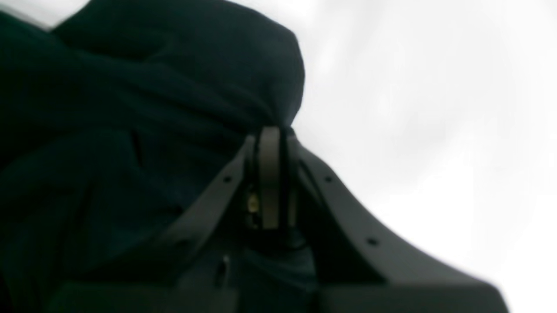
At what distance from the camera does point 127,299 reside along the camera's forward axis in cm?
3.9

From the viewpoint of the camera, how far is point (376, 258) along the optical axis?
52mm

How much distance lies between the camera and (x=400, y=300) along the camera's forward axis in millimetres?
38

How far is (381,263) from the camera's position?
51 mm

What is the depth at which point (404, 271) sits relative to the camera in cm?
4.9

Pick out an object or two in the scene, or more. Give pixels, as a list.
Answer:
- T-shirt (131, 108)

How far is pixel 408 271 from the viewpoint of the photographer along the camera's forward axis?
0.159 ft

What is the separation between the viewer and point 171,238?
0.059 metres
